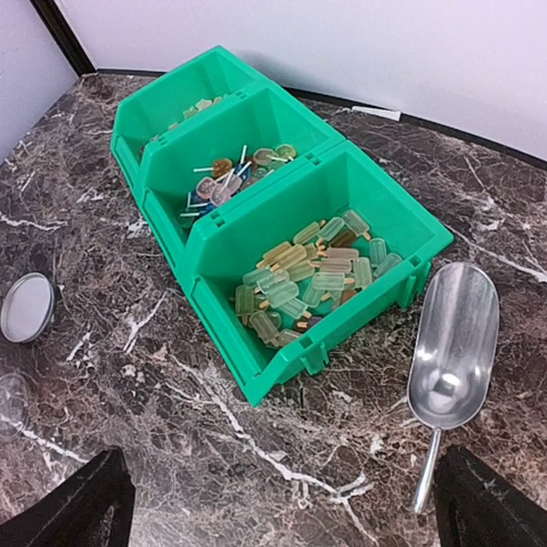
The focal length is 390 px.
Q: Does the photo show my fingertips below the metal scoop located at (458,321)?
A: yes
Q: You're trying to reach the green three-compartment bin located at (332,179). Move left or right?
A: right
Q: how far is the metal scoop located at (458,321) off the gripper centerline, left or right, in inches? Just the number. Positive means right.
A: +4.8
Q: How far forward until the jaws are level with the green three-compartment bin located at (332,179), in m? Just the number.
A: 0.257
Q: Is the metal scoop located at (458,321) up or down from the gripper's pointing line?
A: down
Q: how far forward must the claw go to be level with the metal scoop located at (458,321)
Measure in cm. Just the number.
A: 15.0
